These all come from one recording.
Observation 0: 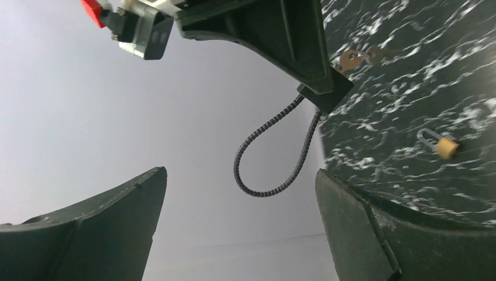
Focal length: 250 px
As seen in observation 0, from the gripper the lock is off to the right.
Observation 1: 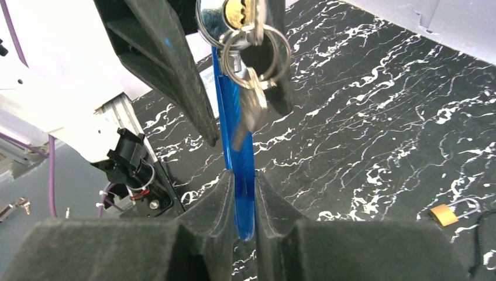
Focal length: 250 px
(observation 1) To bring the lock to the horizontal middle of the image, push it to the left.
